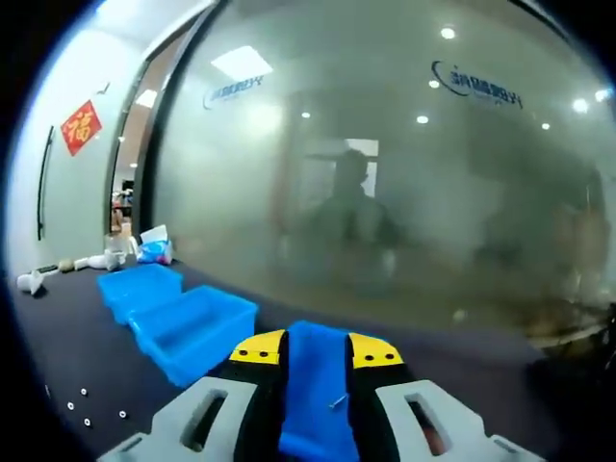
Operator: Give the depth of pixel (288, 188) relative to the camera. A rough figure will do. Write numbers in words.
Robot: Forty-one centimetres
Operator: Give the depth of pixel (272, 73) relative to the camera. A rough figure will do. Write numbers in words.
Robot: Thirty-nine centimetres
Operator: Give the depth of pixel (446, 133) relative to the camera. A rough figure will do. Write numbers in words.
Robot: Twenty-nine centimetres
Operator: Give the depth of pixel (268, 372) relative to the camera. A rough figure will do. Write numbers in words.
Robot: Seven centimetres
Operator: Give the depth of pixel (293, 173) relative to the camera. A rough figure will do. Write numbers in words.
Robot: Forty centimetres
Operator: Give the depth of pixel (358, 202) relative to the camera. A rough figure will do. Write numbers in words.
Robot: Thirty-six centimetres
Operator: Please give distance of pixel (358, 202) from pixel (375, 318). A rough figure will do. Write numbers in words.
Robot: Twenty-three centimetres
